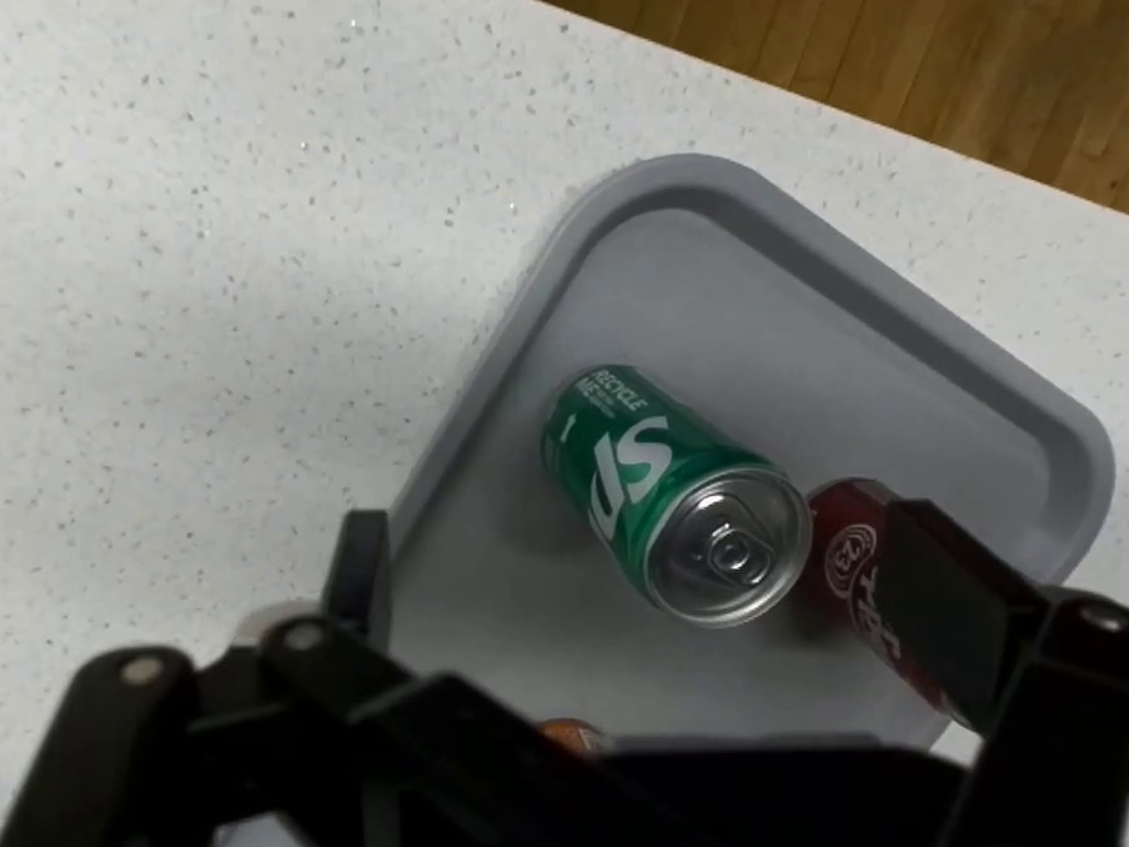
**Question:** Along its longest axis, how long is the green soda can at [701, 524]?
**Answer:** That's around 4.2 inches.

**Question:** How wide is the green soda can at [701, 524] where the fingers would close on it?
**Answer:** Looks like 2.0 inches.

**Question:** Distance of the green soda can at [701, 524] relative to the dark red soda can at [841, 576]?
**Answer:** ~5.1 inches

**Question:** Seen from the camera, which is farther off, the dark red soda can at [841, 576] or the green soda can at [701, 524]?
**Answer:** The farther one is the dark red soda can.

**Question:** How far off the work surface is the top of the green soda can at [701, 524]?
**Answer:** Its top is 4.2 inches up.

